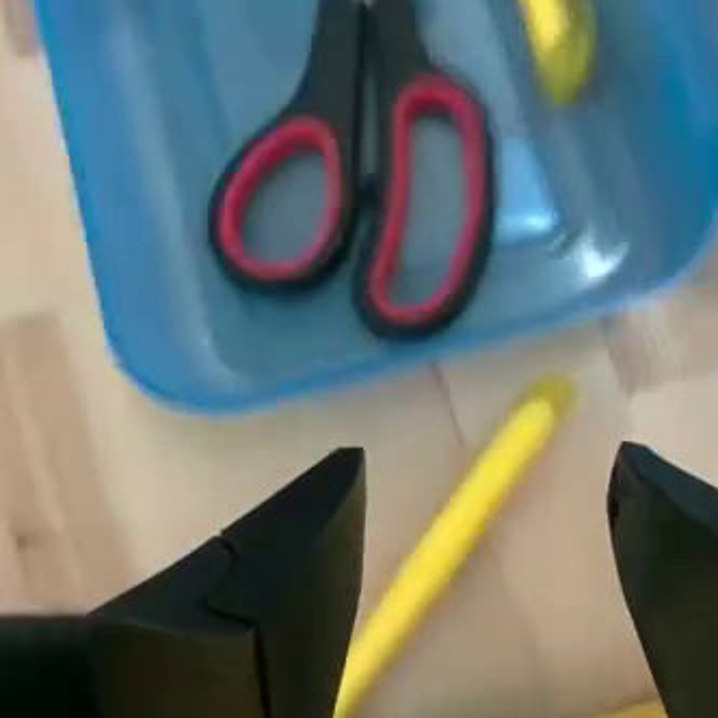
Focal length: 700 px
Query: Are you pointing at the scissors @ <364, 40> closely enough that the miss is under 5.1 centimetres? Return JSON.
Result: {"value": false}
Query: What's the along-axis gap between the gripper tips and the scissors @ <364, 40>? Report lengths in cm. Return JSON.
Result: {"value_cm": 11.9}
